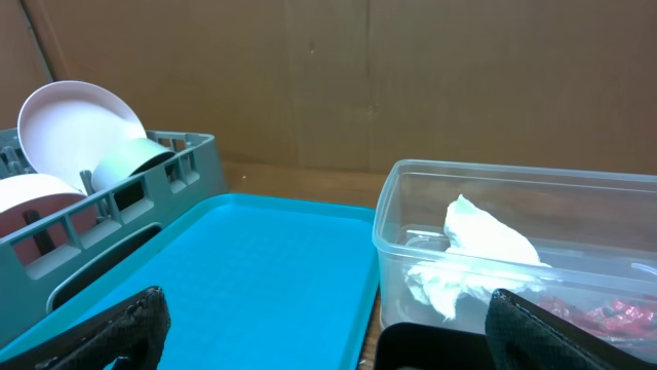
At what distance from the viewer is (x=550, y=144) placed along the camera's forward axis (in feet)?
1.714

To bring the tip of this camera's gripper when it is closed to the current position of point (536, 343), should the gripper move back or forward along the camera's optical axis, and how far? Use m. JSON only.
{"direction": "back", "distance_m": 0.022}

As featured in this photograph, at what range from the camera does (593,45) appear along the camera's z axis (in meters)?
0.452

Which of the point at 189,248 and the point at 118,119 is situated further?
the point at 118,119

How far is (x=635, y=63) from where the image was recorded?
0.446 meters

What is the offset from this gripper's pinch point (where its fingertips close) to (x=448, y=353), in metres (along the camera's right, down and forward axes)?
(0.097, 0.099, 0.167)

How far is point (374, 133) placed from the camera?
0.607 metres

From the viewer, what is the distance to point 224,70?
0.655 meters

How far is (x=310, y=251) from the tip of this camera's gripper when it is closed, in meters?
0.335

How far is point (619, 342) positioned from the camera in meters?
0.238

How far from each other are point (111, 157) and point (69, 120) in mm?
149

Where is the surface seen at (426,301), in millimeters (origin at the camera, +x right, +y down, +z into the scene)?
(83, 97, 273)

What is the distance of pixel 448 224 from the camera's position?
0.383m

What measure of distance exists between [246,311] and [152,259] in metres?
0.168

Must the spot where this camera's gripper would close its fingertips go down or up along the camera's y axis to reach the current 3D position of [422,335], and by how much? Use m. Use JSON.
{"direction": "down", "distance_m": 0.085}

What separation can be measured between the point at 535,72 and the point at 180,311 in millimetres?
566

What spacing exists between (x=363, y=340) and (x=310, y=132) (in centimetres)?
43.2

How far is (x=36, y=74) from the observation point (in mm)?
872

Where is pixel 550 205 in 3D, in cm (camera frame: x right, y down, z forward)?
(26.2, 2.5, 38.5)

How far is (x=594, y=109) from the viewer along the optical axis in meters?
0.484

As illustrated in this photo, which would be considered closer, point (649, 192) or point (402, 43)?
point (649, 192)

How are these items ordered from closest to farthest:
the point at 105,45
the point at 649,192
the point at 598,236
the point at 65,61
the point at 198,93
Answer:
the point at 649,192 → the point at 598,236 → the point at 198,93 → the point at 105,45 → the point at 65,61

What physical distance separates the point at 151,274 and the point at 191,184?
153 millimetres

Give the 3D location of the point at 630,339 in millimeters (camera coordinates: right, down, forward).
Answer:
(215, 110, 233)

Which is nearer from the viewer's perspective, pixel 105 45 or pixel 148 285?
pixel 148 285

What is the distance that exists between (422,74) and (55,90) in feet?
1.810

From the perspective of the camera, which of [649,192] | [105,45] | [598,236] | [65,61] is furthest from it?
[65,61]
